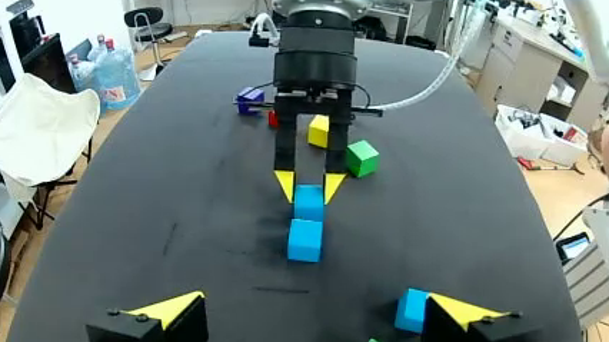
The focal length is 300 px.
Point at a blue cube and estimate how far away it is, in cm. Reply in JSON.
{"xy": [305, 238], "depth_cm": 28.1}
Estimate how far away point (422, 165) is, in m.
0.407
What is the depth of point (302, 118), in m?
0.460
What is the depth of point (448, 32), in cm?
238.2
